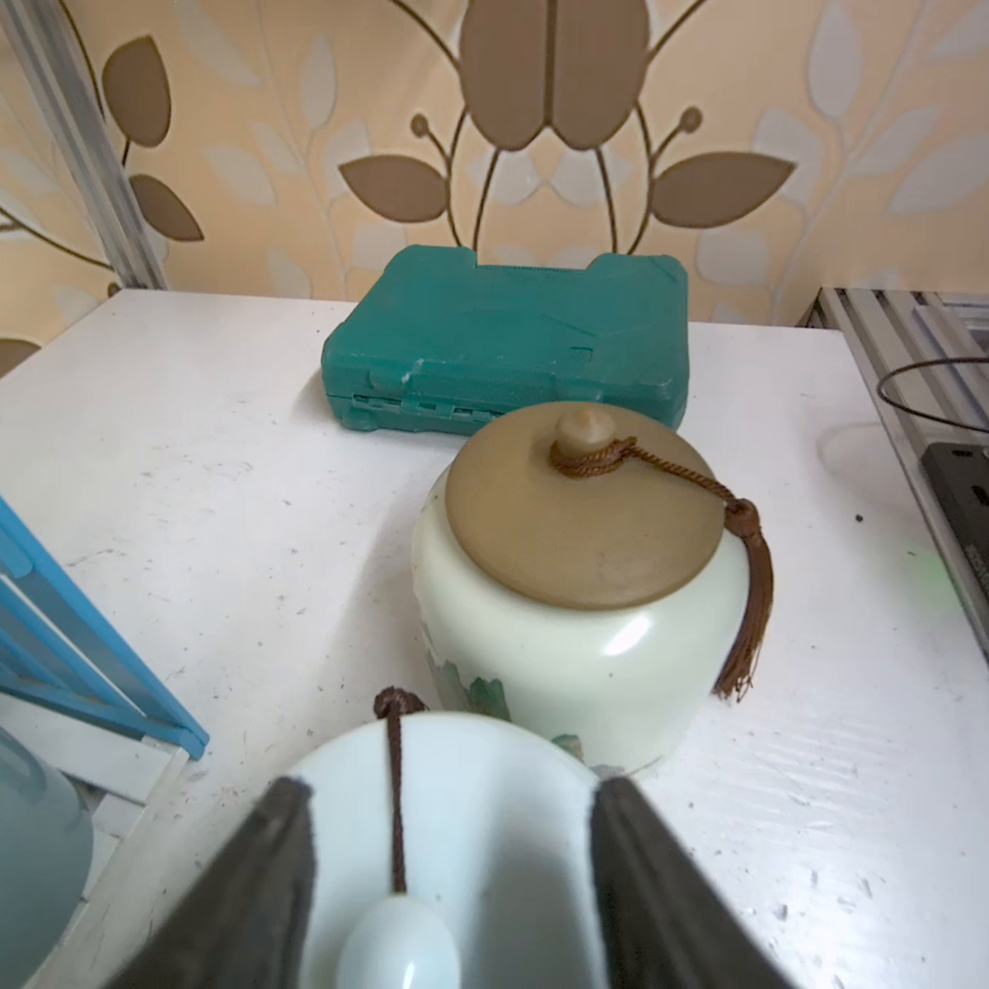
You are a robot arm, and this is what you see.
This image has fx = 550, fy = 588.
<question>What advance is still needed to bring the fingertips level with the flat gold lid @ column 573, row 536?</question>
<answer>8.9 cm</answer>
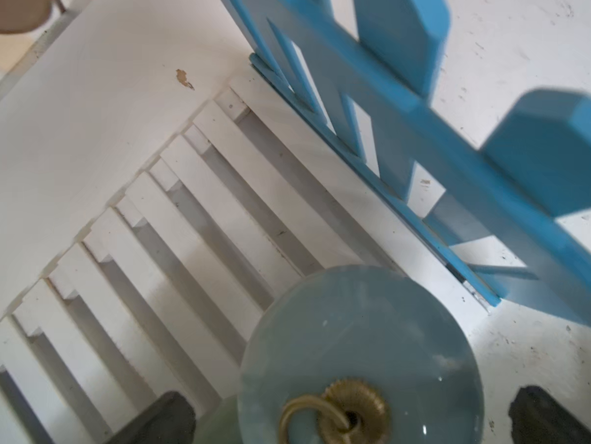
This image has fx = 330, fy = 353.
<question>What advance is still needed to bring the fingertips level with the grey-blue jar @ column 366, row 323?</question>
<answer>1.7 cm</answer>
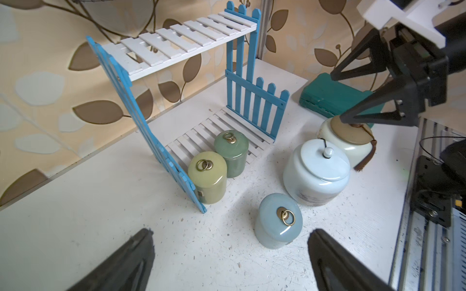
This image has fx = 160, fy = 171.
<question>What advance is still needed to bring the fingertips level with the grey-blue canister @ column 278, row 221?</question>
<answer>13.3 cm</answer>
